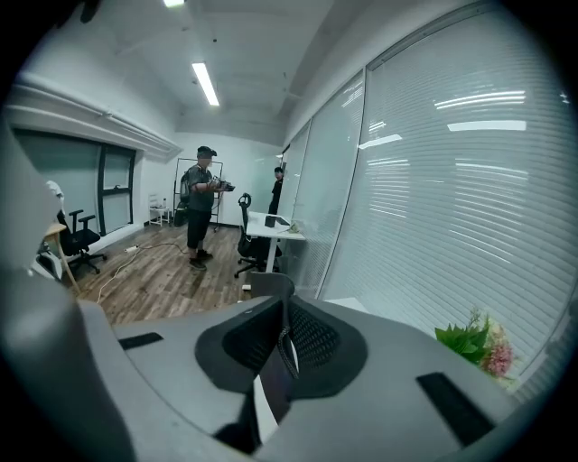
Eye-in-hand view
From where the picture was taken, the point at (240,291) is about 5.3 ft away.
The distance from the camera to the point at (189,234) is 5.9 ft.
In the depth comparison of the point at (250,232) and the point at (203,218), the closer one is the point at (250,232).
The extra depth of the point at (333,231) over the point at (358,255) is 0.9 ft.
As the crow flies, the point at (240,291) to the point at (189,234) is 3.8 ft.
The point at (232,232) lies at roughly 11.9 ft from the camera.
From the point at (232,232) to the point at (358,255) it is 11.4 ft.
